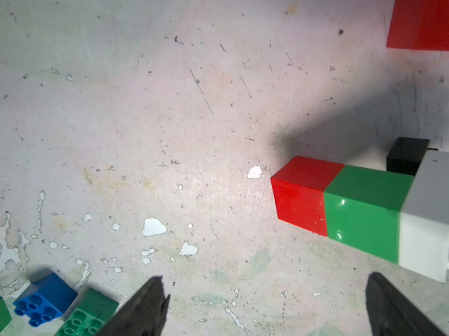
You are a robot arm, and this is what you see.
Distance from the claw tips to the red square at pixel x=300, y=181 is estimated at 6 cm.
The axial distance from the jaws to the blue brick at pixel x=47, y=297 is 7 cm.
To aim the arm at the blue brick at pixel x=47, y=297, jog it 19 cm left and 12 cm down.
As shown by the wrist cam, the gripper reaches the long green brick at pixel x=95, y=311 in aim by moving down.
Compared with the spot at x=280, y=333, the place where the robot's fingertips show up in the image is higher.
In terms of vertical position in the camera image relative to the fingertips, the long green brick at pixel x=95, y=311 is further down.
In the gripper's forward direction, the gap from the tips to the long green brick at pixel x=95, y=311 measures 7 cm.
